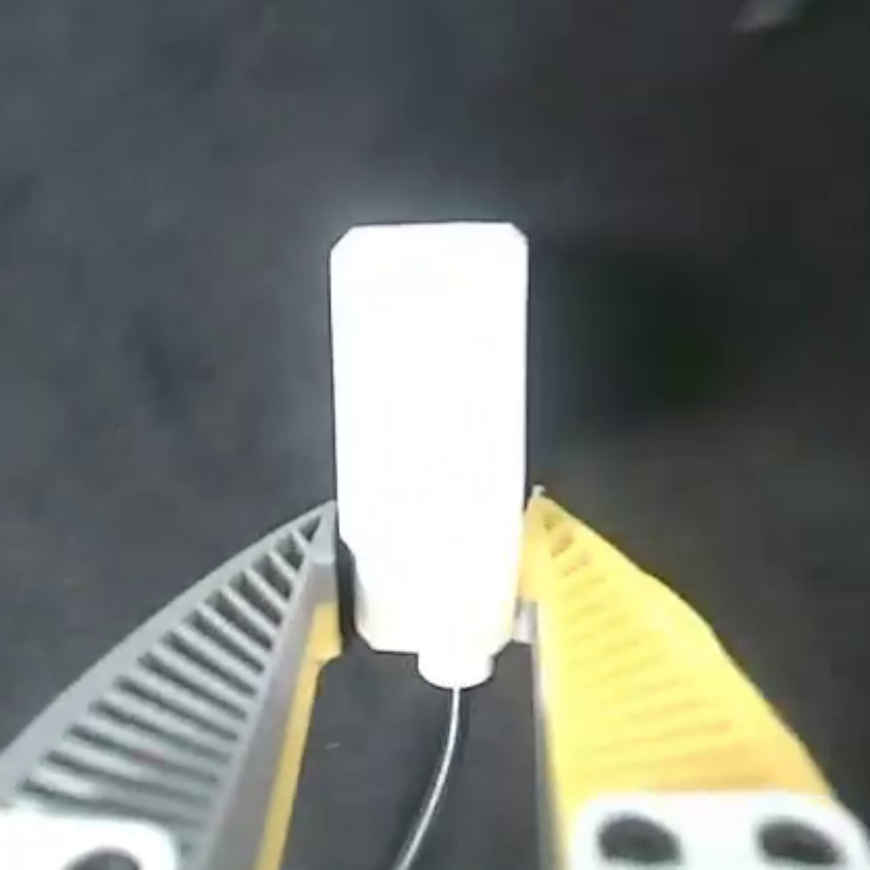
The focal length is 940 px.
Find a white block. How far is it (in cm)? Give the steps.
Pixel: (431, 421)
Edges: (352, 560), (519, 560)
Size in pixels = 519 - 352 = 167 px
Physical size ~ 2.0 cm
Depth = focal length * physical size / size in pixels = 940 * 2.0 / 167 = 11.3 cm
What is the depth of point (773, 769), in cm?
8.1
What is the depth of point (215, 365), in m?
0.151
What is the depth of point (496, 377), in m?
0.110
